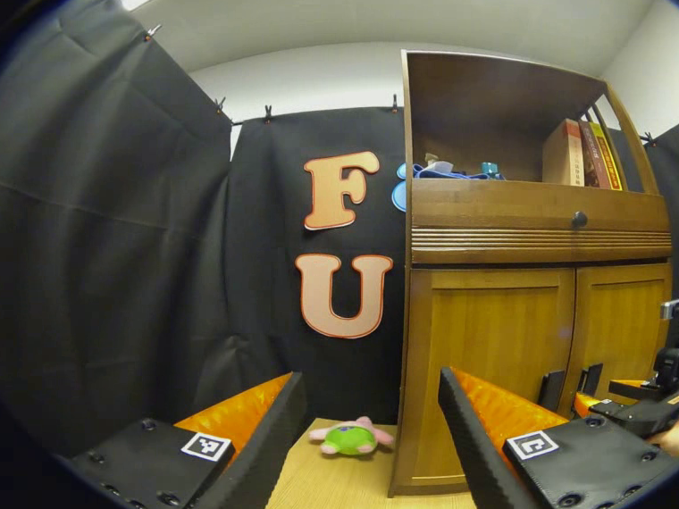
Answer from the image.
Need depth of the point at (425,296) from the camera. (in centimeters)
About 41.3 centimeters.

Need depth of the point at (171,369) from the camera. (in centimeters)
About 72.6 centimeters.

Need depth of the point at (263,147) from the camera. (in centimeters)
About 114.1 centimeters.

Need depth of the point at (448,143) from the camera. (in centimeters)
About 79.3 centimeters.

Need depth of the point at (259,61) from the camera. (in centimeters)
About 175.4 centimeters.

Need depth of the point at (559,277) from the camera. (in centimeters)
About 36.5 centimeters.

